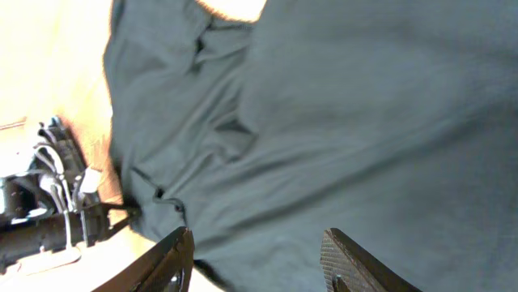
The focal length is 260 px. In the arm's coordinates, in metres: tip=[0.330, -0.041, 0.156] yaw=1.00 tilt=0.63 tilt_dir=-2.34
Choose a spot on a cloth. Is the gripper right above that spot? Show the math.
Cloth: pixel (340, 122)
Going straight down, the gripper lands at: (371, 137)
Gap right in the picture ≈ -0.029 m
Gap up in the picture ≈ 0.010 m
Picture right, in the arm's axes = (cos(yaw), sin(yaw)) = (cos(1.00), sin(1.00)) = (0.540, 0.841)
Picture up, in the arm's axes = (-sin(yaw), cos(yaw)) = (-0.841, 0.540)
Move = gap right × picture right + gap up × picture up = -0.029 × (0.540, 0.841) + 0.010 × (-0.841, 0.540) = (-0.024, -0.019) m
New position = tip + move = (0.330, -0.041) + (-0.024, -0.019) = (0.306, -0.060) m
Distance to move = √((-0.024)² + (-0.019)²) = 0.031 m
Lined up (within 0.02 m)? 0.031 ≥ 0.02, so no
